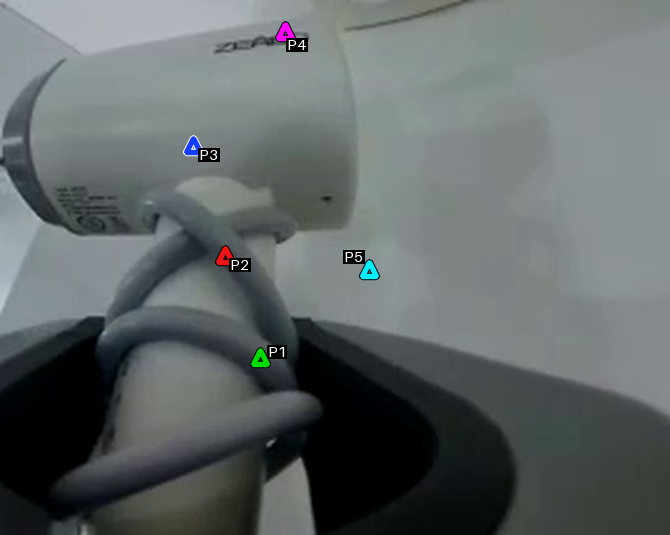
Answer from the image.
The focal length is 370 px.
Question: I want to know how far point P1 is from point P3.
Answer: 57 millimetres

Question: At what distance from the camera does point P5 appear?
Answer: 177 millimetres

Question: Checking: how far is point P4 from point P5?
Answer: 110 millimetres

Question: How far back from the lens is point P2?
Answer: 89 millimetres

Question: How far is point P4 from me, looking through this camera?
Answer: 94 millimetres

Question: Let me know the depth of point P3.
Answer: 92 millimetres

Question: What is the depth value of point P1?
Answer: 90 millimetres

